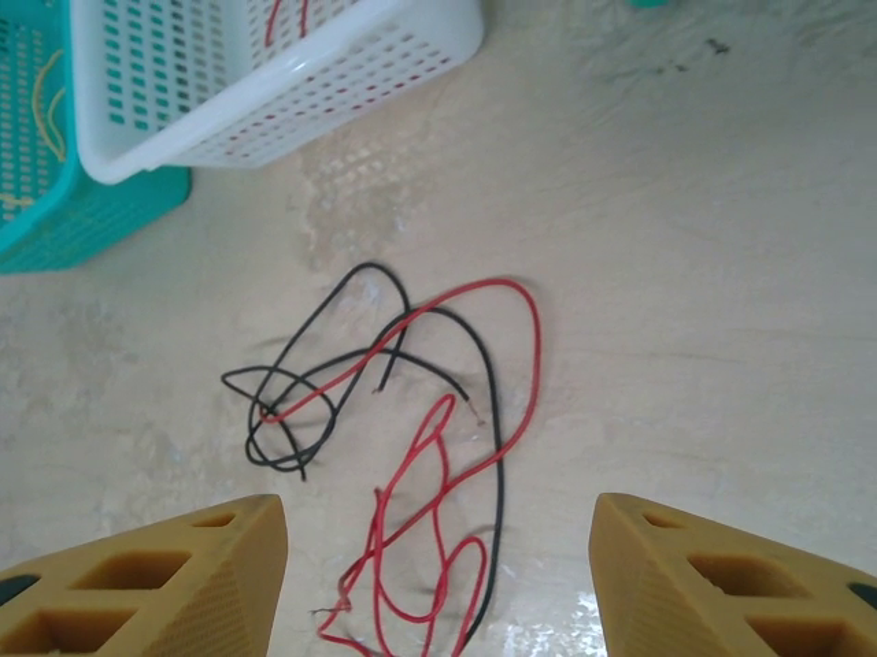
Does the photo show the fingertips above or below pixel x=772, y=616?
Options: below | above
above
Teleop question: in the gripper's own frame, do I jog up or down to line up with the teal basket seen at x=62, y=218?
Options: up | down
down
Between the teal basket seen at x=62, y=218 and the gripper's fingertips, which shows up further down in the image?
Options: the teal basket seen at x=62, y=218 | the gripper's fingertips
the gripper's fingertips
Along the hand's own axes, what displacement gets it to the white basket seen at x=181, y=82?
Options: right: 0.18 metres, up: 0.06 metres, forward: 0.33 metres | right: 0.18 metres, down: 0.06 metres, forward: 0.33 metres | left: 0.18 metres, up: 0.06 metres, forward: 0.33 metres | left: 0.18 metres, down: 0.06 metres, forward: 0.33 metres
left: 0.18 metres, up: 0.06 metres, forward: 0.33 metres
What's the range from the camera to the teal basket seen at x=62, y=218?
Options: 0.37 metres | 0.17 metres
0.37 metres
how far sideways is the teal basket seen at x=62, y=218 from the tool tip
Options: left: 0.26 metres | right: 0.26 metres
left: 0.26 metres
